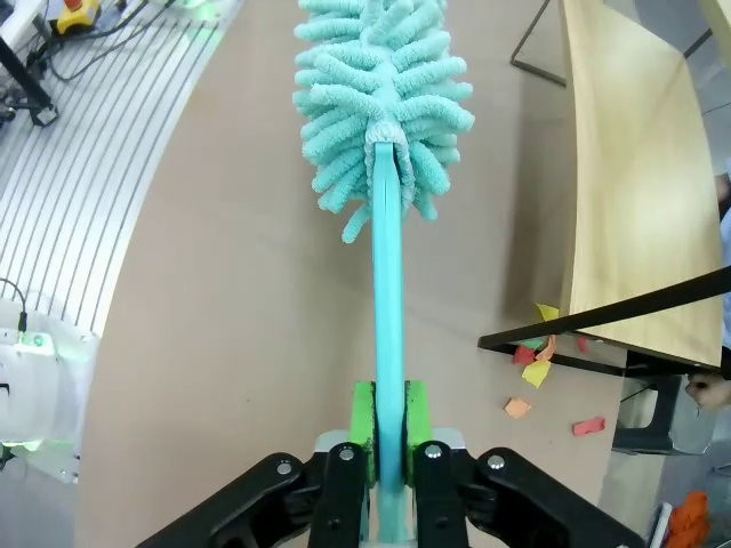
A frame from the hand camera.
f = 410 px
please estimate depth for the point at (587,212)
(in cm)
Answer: Its depth is about 28.3 centimetres.
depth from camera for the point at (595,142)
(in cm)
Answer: I'd estimate 29.9 centimetres.
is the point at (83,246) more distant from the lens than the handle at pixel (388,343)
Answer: yes
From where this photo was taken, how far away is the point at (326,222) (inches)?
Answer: About 16.8 inches.
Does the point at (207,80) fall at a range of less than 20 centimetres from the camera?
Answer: no
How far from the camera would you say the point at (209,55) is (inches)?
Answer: 24.1 inches from the camera.
